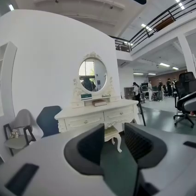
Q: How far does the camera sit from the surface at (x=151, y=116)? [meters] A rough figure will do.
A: Around 1.8 m.
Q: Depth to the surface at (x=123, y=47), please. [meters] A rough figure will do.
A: Around 2.8 m.
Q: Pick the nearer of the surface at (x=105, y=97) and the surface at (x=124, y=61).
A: The surface at (x=105, y=97).
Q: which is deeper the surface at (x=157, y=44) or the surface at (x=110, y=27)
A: The surface at (x=110, y=27).
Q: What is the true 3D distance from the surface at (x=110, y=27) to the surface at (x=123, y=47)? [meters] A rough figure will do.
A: Around 2.5 m.
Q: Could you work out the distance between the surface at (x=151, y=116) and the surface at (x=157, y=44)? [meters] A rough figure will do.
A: Around 2.5 m.
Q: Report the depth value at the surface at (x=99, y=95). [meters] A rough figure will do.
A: Around 1.1 m.
